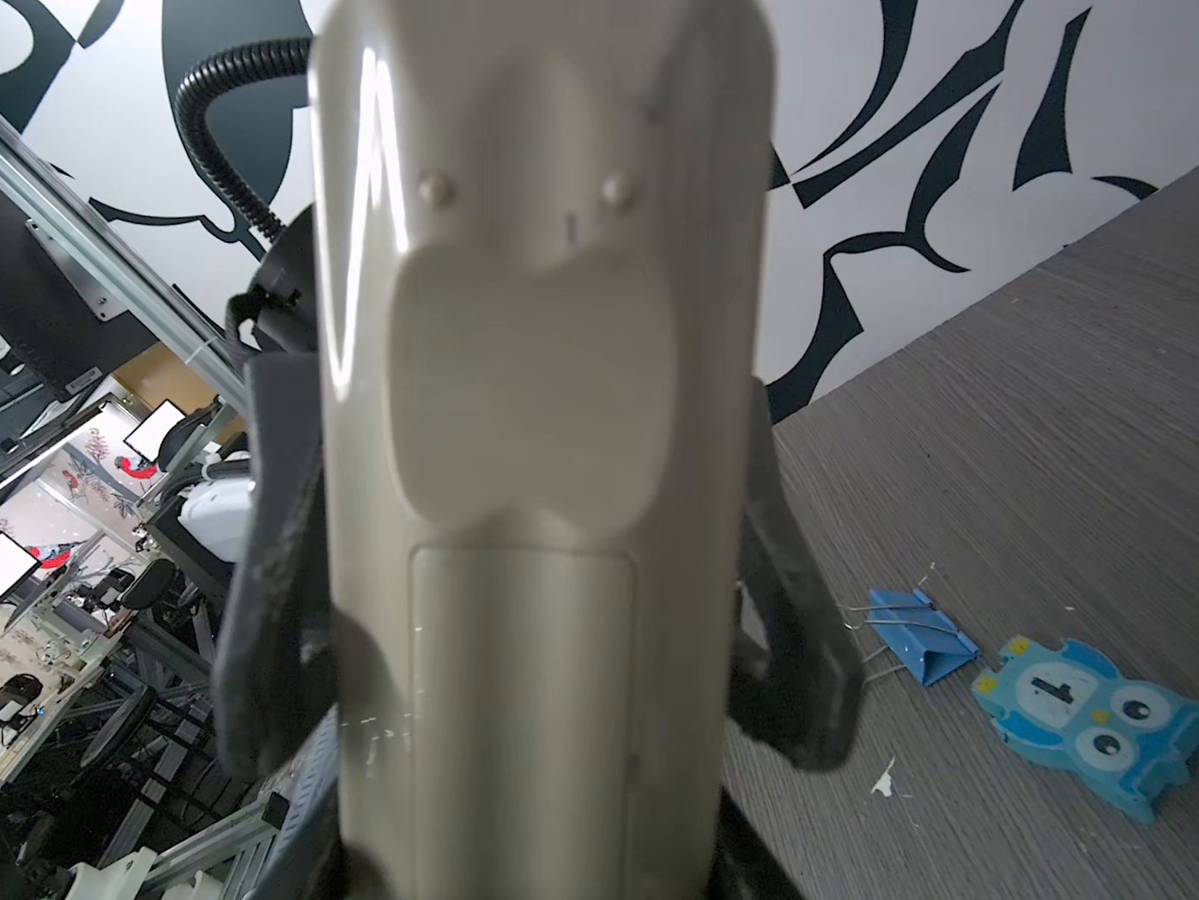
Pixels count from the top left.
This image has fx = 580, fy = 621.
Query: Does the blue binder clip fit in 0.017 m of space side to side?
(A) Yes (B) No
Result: (B) No
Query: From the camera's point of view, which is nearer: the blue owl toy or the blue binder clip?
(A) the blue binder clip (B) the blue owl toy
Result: (B) the blue owl toy
